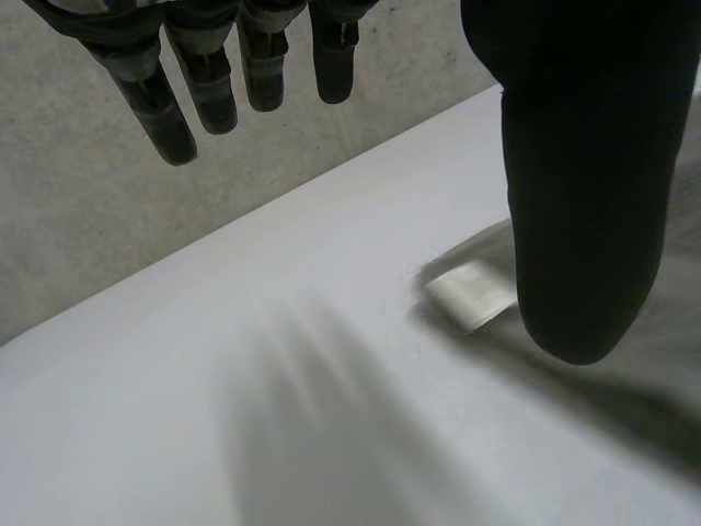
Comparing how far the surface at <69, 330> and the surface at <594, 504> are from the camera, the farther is the surface at <69, 330>.
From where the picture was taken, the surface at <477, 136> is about 0.535m away.
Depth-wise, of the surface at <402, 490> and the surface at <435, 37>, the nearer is the surface at <402, 490>.
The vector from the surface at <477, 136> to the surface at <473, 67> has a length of 0.241m.
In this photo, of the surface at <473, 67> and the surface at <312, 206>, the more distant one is the surface at <473, 67>.
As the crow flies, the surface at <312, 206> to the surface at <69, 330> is 0.321m.
